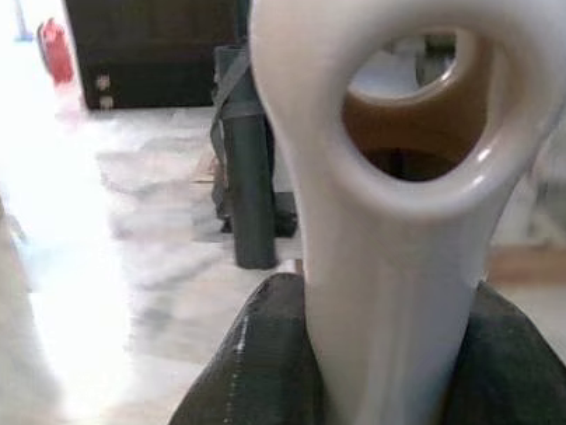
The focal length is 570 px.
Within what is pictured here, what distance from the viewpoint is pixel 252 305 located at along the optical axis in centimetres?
8.2

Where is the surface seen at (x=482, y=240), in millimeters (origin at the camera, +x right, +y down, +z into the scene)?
(22, 3, 63)

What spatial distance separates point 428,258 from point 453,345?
0.055 feet

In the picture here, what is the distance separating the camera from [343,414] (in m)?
0.076

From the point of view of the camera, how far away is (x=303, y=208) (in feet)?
0.207

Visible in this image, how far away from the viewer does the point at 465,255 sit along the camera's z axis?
61mm

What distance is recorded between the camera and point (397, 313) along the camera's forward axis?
64 millimetres

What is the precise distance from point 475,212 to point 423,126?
0.043ft

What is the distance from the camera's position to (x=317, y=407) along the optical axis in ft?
0.232

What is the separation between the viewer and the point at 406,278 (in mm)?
61

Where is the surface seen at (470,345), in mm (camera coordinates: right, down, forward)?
(25, 18, 73)

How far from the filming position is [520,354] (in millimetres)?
69

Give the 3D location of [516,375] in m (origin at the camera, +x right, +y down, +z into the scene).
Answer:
(0.028, 0.019, 0.065)

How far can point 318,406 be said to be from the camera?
7.3cm

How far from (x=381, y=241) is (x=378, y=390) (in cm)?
2.4
